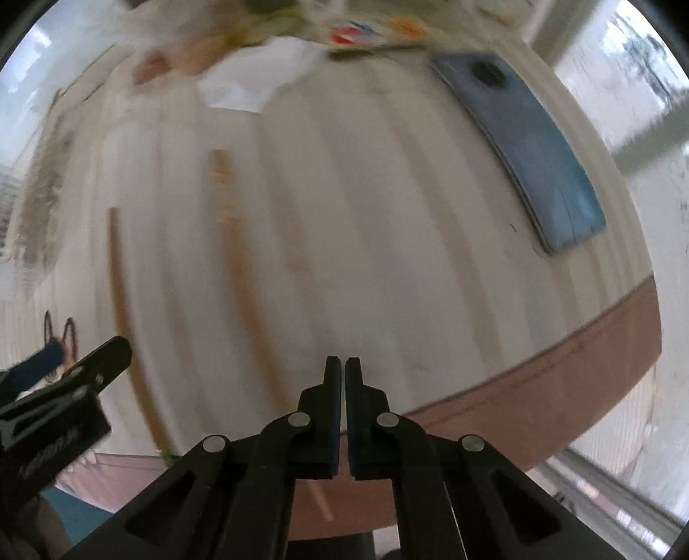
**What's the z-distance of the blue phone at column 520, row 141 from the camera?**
Approx. 13.1 cm

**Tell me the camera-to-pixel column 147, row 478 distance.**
Approx. 12.5 cm

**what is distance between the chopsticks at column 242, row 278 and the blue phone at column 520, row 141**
Approx. 18.9 cm

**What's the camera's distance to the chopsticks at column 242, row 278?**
Approx. 14.2 cm

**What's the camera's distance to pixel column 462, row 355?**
Approx. 13.0 cm

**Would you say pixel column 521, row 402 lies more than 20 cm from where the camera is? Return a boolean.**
False

